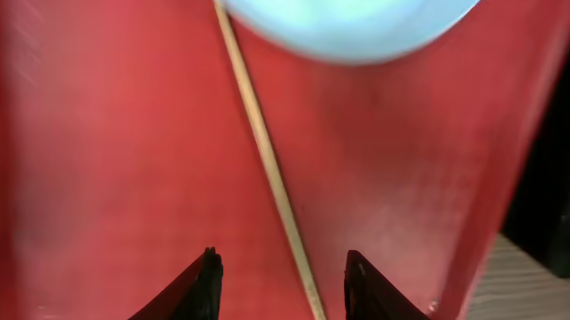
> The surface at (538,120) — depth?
Looks like 8.0 inches.
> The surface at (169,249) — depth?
Looks like 6.6 inches.
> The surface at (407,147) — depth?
Looks like 7.7 inches.
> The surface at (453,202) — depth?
Looks like 8.7 inches.
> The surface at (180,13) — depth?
Looks like 5.5 inches.
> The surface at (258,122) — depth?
Looks like 6.3 inches.
